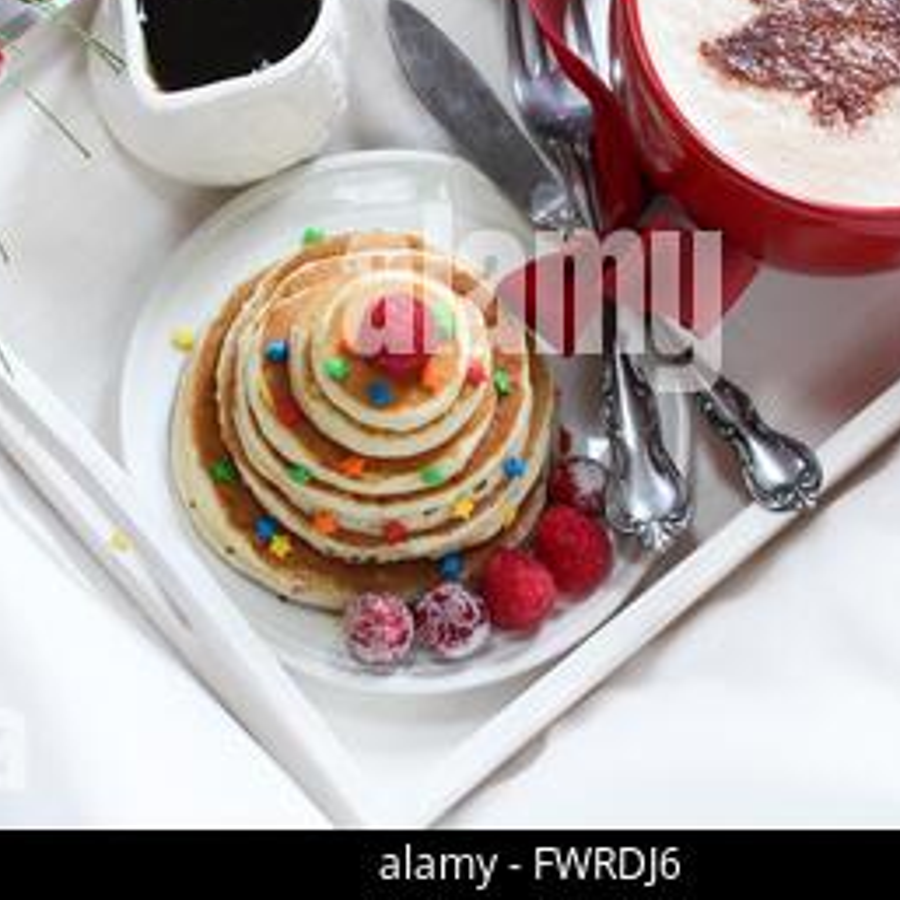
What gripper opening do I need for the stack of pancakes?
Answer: 108 mm
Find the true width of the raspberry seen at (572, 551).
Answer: 19 mm
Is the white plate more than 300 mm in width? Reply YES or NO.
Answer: NO
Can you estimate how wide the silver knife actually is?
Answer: 17 mm
